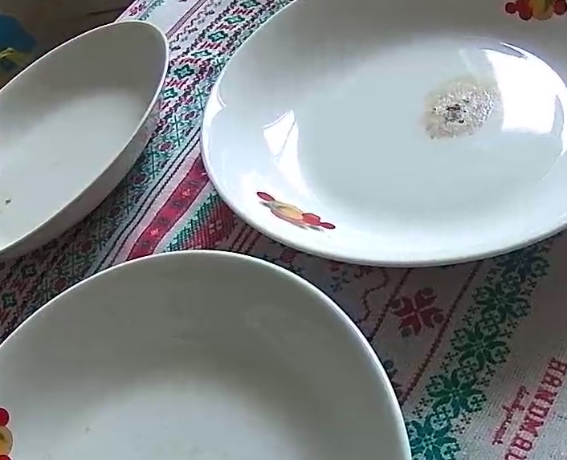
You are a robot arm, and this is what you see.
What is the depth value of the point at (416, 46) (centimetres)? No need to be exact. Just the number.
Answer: 28
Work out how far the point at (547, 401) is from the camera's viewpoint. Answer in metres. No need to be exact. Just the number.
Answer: 0.16
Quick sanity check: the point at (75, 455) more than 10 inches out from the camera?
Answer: no
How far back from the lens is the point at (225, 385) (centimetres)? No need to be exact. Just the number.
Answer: 18
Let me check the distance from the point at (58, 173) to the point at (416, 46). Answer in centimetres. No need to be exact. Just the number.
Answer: 21
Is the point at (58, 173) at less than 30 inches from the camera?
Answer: yes
